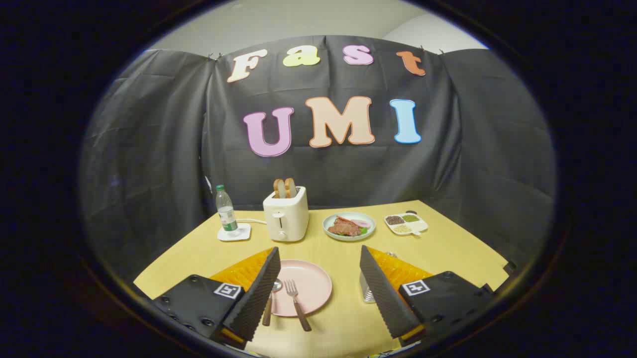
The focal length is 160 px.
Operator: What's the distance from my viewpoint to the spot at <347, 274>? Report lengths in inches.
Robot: 14.4 inches
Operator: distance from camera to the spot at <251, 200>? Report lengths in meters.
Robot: 0.902 meters
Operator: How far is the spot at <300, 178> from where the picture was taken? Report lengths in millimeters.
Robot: 882 millimeters
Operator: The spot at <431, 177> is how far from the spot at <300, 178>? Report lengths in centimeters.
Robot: 77.9 centimeters
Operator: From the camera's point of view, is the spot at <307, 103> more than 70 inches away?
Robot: no
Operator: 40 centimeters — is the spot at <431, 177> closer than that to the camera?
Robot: no
